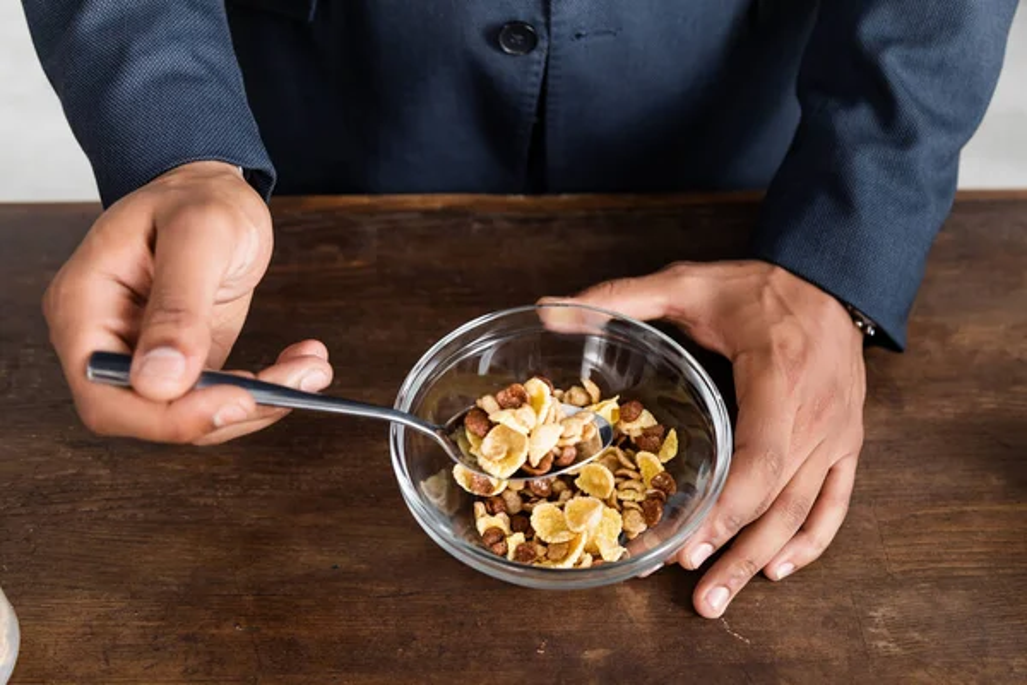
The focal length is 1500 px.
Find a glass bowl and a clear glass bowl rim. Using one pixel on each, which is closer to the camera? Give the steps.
Glass bowl: pixel (565, 365), depth ≈ 66.6 cm
Clear glass bowl rim: pixel (543, 572), depth ≈ 56.7 cm
Comparison: 56.7 < 66.6
Answer: clear glass bowl rim
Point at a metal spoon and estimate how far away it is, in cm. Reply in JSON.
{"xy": [338, 405], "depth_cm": 56.8}
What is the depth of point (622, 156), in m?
0.783
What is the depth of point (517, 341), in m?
0.659
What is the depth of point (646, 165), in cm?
79.3
